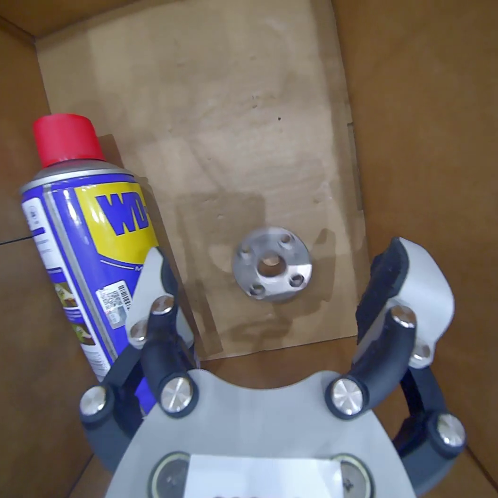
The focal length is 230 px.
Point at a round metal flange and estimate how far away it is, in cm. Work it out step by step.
Location: (272, 261)
Edge pixels: (232, 263), (311, 263)
Apparent size = 311 − 232 = 79 px
Physical size ≈ 6.2 cm
Distance from the camera = focal length × physical size ÷ apparent size = 230 × 6.2 ÷ 79 = 18.1 cm
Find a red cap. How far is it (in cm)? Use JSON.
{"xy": [64, 137], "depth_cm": 12.1}
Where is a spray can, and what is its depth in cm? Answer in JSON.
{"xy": [83, 206], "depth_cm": 11.5}
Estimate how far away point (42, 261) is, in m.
0.131
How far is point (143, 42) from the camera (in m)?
0.147
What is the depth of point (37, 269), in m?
0.128
